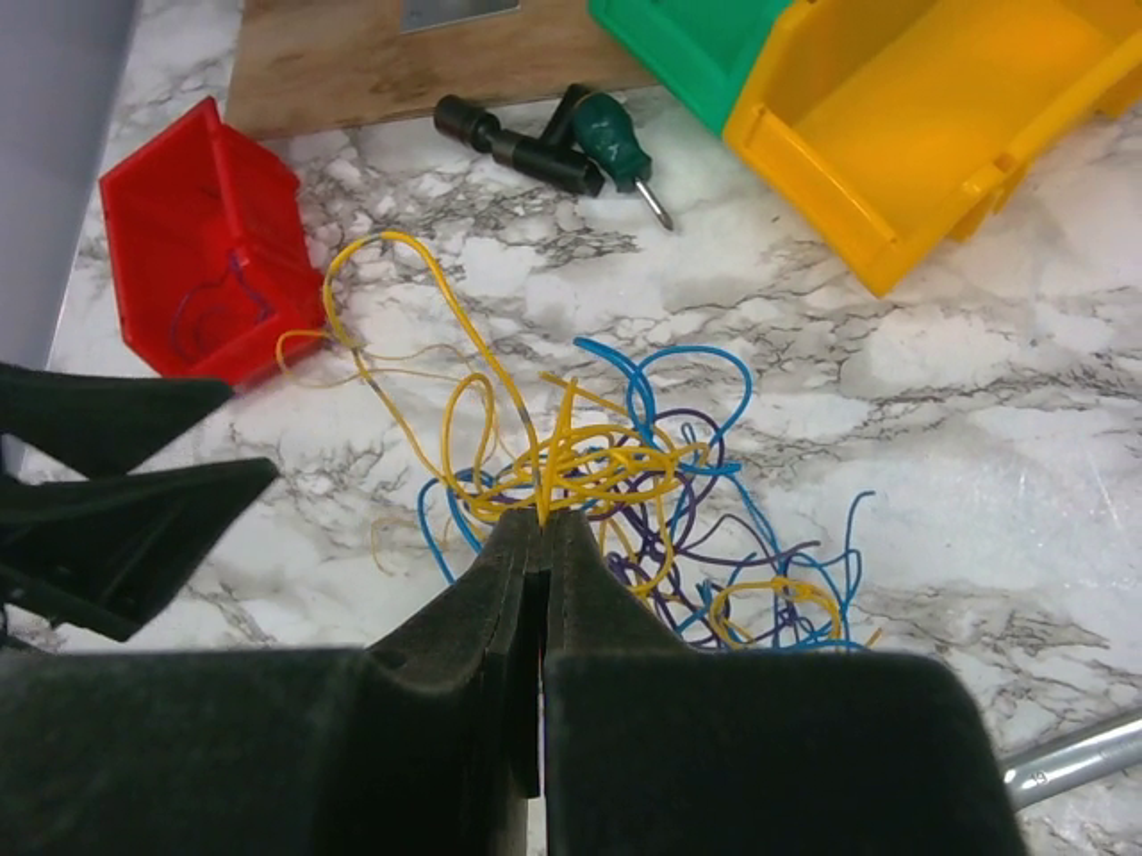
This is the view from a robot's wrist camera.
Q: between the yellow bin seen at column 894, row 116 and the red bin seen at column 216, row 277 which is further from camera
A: The red bin.
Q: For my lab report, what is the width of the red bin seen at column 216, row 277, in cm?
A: 13 cm.
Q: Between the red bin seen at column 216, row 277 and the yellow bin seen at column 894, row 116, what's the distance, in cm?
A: 50 cm.
